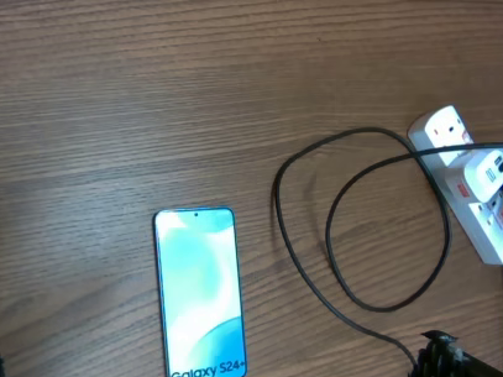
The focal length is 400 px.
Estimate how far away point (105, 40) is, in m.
0.349
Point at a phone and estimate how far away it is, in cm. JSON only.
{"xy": [193, 230], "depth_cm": 35.9}
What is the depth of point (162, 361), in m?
0.351
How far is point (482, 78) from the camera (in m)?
0.524
